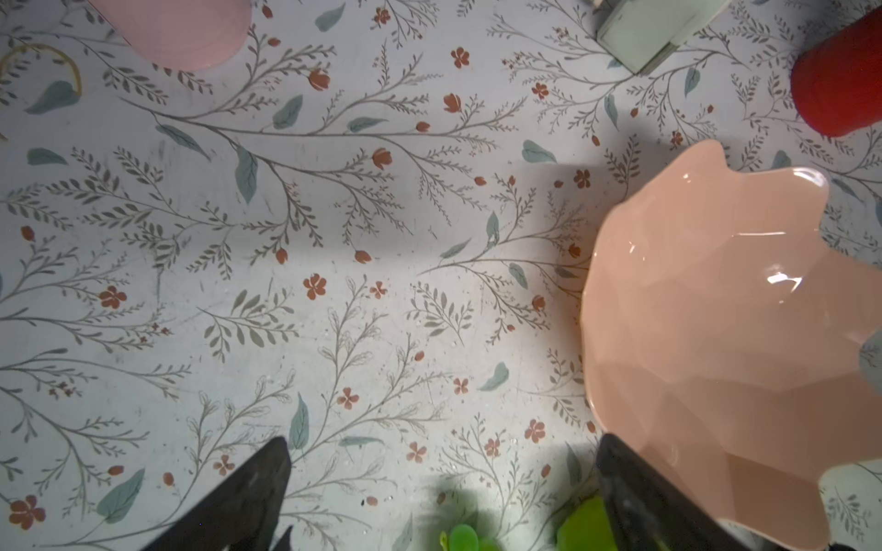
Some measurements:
the glossy peach-pink scalloped fruit bowl located at (730, 316) along-axis offset from the fingertips = 153 mm
L/R offset from the gripper to the glossy peach-pink scalloped fruit bowl located at (730, 316) = Right by 245 mm
